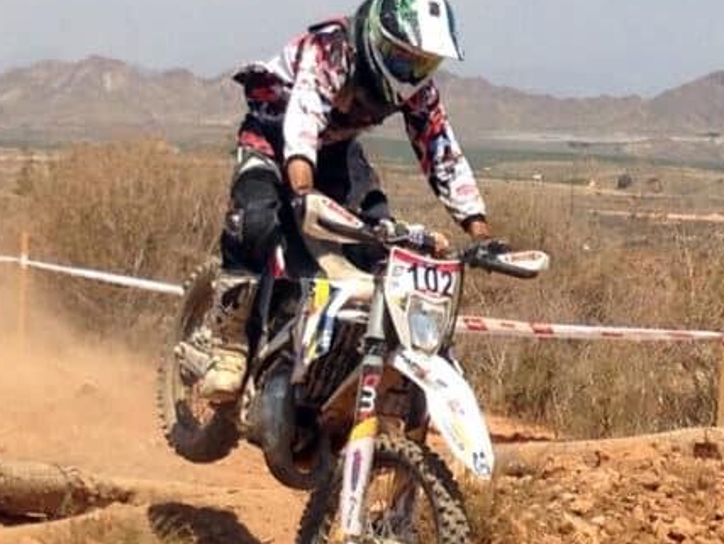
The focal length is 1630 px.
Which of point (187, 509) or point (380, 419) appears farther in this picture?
point (187, 509)

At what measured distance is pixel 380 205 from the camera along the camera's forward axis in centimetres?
686

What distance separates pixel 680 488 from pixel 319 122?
282 centimetres

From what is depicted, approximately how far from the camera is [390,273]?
18.9ft

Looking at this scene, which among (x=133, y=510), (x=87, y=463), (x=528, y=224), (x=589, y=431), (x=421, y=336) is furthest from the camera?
(x=528, y=224)

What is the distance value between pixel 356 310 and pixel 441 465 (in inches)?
25.6

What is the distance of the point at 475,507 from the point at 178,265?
8.06 m

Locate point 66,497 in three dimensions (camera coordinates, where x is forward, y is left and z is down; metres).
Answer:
(7.33, 1.30, 0.99)

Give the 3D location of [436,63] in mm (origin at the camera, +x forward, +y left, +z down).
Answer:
(6056, -277, -776)

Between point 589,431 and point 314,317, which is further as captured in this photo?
point 589,431

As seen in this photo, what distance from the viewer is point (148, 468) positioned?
894 centimetres

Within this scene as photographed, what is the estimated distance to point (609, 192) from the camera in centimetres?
1689

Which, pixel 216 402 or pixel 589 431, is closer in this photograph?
pixel 216 402

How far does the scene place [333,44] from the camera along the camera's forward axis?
6304 millimetres

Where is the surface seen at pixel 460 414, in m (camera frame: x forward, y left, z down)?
(5.57, -0.34, 0.49)

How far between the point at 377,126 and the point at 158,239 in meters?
8.83

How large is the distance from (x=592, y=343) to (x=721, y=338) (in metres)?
2.08

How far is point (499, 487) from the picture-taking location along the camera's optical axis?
7783 millimetres

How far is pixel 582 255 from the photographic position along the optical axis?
14.5m

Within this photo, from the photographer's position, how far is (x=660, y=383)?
10824mm

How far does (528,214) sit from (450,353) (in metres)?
9.55

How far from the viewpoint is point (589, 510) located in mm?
7576

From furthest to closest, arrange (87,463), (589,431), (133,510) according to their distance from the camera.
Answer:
(589,431) → (87,463) → (133,510)
